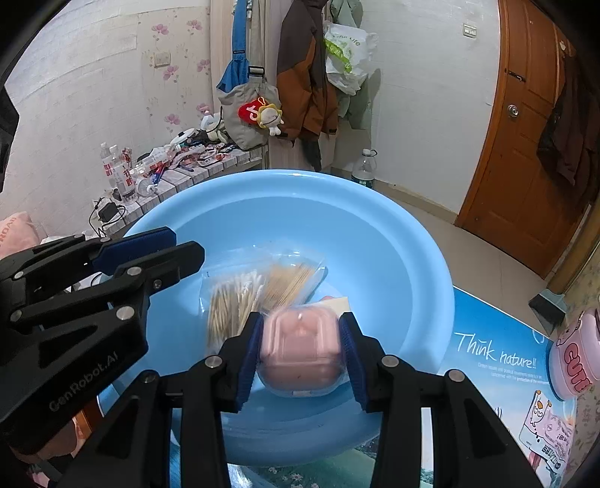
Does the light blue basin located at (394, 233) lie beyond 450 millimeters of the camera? Nope
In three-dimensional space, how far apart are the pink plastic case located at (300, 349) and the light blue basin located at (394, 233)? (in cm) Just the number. 13.5
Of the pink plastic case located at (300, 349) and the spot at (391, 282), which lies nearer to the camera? pink plastic case located at (300, 349)
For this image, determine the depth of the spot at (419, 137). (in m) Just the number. 1.142
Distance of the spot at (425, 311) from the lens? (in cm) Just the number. 12.0
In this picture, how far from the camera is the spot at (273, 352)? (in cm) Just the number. 9.2
